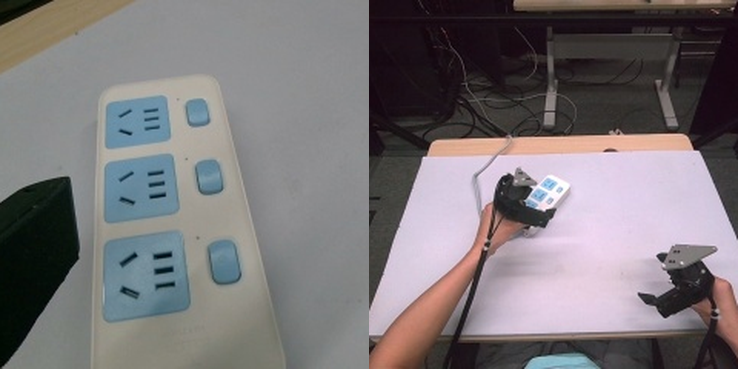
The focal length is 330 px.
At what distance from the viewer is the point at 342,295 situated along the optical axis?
15.1 centimetres

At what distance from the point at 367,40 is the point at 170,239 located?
219 mm

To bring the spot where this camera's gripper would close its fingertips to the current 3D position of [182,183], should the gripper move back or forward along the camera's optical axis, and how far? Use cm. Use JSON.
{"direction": "forward", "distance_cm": 4.9}

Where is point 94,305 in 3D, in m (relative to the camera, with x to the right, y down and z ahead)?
(-0.035, 0.048, 0.135)

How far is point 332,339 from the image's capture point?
14.2cm

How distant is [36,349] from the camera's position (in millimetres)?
156

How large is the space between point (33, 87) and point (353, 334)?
0.837 feet

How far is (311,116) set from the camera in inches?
8.23

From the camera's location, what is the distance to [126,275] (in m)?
0.139

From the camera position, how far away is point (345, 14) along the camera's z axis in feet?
0.851

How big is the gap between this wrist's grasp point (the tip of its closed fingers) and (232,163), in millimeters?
55

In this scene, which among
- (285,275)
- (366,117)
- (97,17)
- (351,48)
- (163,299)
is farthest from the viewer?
(97,17)

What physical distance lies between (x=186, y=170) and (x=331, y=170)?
0.087 metres

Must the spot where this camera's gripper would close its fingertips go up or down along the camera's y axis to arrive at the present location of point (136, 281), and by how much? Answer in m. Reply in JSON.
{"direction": "down", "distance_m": 0.037}

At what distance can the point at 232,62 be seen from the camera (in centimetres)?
24.3

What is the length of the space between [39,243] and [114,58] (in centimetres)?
21.2

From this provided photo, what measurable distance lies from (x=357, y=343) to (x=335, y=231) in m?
0.054

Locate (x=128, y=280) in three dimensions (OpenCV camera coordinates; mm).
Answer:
(-22, 39, 138)

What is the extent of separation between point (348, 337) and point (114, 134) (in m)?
0.149

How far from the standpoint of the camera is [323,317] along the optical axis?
147 millimetres

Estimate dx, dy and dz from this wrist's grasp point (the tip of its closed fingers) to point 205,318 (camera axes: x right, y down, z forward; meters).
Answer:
(-0.012, 0.049, 0.017)

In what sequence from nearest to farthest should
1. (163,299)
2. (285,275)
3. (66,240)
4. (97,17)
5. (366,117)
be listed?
(66,240) < (163,299) < (285,275) < (366,117) < (97,17)

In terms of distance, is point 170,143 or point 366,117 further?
point 366,117

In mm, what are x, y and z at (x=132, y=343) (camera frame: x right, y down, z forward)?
(-19, 59, 125)

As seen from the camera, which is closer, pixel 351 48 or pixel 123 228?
pixel 123 228

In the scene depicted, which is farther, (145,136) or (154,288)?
(145,136)

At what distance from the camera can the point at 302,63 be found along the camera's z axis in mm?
235
